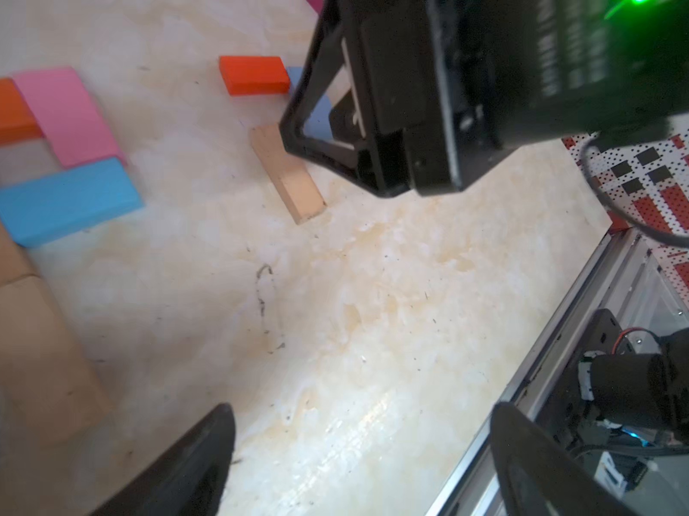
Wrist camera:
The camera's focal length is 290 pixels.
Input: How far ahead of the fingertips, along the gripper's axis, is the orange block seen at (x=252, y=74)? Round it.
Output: The orange block seen at (x=252, y=74): 21cm.
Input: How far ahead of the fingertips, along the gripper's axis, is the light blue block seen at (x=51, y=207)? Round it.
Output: The light blue block seen at (x=51, y=207): 9cm.
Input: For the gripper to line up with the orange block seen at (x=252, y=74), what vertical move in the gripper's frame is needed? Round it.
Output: Move 10cm up.
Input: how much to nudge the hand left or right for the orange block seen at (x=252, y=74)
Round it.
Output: It's 9cm left.
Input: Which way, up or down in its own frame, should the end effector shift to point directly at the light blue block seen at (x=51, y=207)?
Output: Shift up.
